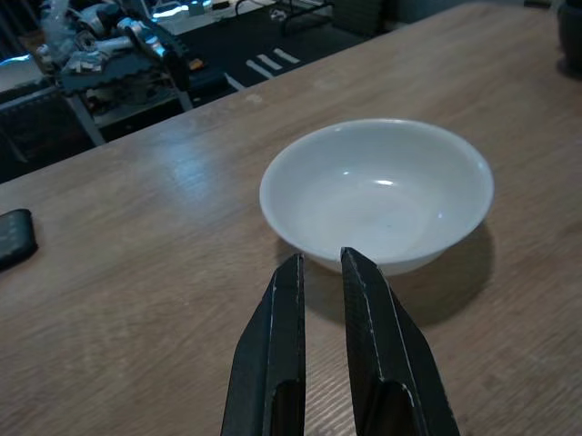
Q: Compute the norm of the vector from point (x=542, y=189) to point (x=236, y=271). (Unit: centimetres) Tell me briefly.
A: Roughly 22.7 centimeters.
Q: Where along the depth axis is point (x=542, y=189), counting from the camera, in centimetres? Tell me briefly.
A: About 27.2 centimeters from the camera.
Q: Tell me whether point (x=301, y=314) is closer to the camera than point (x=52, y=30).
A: yes
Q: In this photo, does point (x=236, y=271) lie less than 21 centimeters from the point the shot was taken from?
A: no
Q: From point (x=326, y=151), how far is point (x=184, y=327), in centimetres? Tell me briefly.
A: Roughly 16.0 centimeters.
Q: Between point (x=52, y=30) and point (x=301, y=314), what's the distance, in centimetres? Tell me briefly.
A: Around 201.0 centimeters.
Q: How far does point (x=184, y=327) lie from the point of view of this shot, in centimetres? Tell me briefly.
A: Close to 23.6 centimeters.
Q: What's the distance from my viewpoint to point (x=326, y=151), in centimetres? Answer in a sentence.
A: It's roughly 28.6 centimeters from the lens.
